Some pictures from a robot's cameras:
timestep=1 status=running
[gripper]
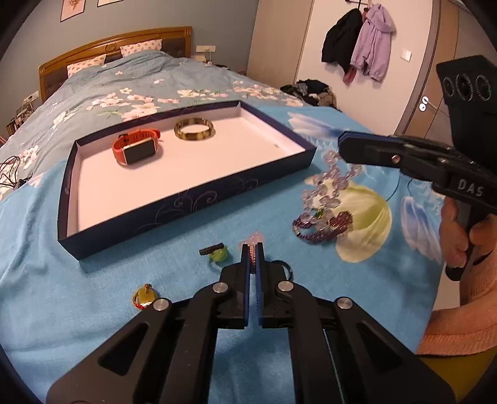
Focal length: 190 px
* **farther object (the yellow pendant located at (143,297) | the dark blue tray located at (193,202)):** the dark blue tray
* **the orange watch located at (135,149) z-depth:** 192 mm
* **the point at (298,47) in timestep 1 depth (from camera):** 1468 mm
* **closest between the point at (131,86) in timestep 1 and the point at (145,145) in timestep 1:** the point at (145,145) in timestep 1
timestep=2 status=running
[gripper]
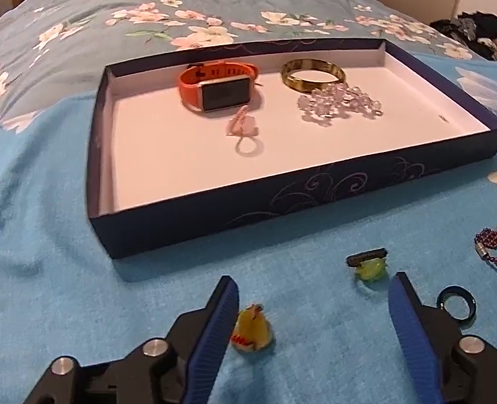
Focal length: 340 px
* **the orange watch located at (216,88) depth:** 243 mm
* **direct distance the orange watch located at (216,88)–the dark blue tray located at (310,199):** 120 mm
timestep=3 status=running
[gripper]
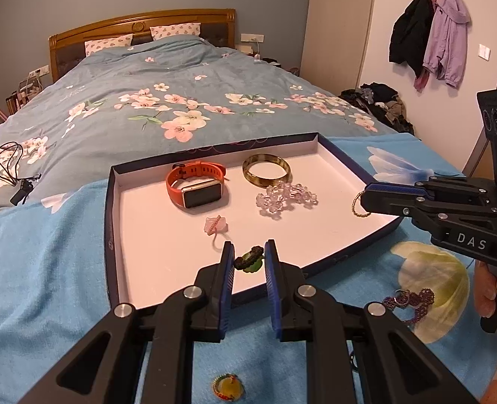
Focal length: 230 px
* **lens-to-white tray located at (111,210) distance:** 197 mm
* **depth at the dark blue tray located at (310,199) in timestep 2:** 180 mm
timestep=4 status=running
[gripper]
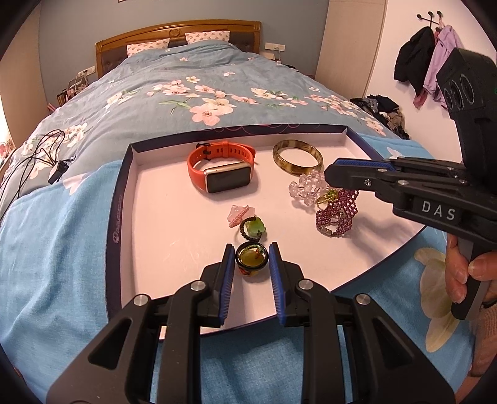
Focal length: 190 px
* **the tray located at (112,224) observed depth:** 110 mm
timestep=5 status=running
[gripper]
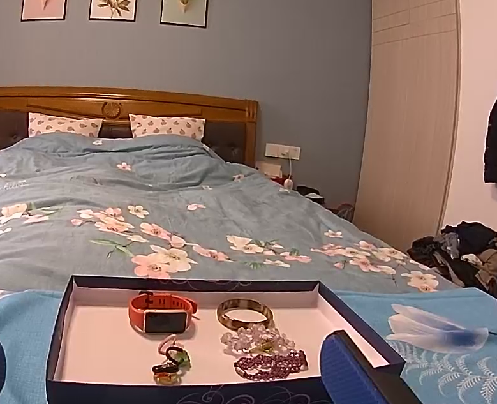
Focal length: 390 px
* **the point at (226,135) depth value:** 2387 mm
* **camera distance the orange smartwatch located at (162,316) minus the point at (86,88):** -1814 mm
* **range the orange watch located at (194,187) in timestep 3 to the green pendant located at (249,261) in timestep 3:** 120 mm
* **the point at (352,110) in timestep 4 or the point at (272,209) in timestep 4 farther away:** the point at (352,110) in timestep 4
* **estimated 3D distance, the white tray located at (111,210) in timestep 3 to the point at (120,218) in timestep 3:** 22 mm
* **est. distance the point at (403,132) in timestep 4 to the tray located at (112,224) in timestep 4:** 1806 mm
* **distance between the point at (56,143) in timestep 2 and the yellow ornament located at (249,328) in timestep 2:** 208 mm
